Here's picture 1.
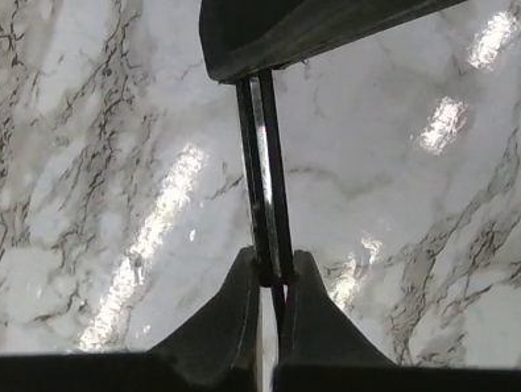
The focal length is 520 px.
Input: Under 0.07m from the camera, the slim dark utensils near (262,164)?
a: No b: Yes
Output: a
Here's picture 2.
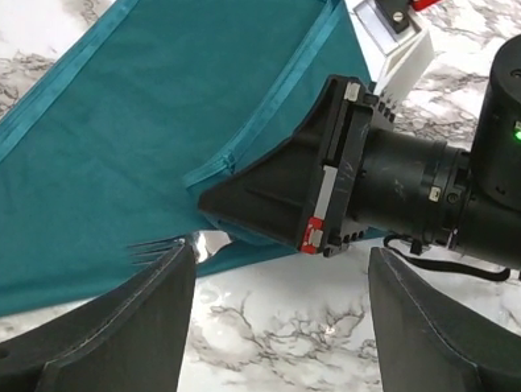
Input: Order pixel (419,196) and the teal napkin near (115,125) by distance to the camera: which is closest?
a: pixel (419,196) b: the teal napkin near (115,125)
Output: a
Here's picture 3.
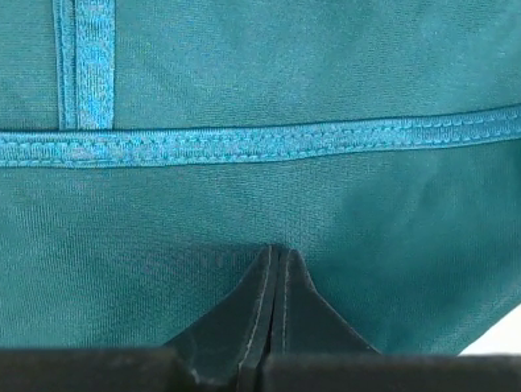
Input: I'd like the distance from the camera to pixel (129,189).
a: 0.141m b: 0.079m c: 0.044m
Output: a
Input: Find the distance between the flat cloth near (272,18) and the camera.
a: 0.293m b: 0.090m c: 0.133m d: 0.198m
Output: c
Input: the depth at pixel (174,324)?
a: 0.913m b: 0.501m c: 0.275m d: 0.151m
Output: d
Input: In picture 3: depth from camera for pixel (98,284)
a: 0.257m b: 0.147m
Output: b
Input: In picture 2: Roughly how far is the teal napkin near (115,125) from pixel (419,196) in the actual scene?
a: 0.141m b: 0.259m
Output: b
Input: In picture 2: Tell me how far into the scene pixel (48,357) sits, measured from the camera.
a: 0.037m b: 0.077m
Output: b
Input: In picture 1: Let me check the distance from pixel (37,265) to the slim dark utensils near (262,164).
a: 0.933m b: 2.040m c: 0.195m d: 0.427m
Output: c
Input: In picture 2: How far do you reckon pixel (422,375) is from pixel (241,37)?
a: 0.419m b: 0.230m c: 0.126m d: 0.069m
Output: a
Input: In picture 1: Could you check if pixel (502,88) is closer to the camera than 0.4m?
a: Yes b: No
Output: a
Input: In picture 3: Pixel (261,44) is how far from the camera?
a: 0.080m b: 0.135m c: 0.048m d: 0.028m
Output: b
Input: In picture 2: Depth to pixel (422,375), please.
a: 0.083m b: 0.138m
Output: a
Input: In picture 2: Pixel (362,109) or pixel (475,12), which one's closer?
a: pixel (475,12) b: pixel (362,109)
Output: b
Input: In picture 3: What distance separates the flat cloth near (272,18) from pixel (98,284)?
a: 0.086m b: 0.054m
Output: a
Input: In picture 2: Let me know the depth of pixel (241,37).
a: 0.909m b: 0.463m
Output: b
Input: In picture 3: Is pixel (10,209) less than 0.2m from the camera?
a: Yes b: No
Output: a
